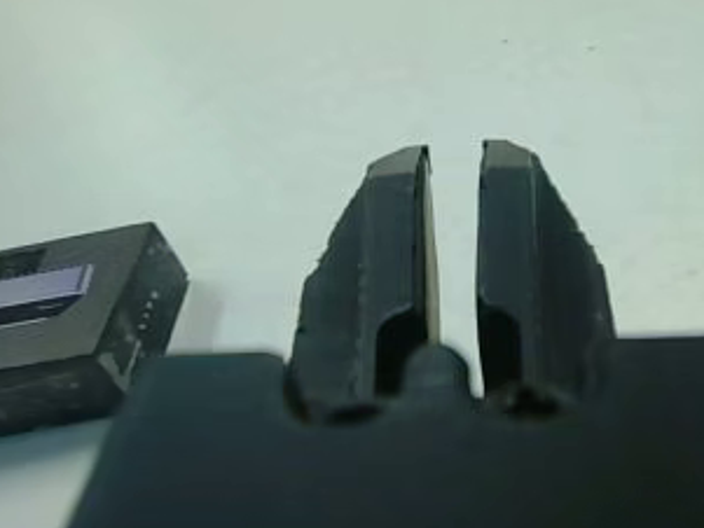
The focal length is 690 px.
> Distance of the surface at (73, 295) relative to the surface at (169, 38)?
It comes to 0.267 meters.
> Distance of the surface at (24, 31) relative to the surface at (515, 85)?
It comes to 0.431 meters.
> Distance of the surface at (19, 202) relative to the surface at (401, 218)?
It comes to 0.295 meters.
> Estimate depth: the surface at (401, 218).
0.088 meters.
> From where this photo was taken, how far away is the surface at (19, 202)?
About 0.338 meters.
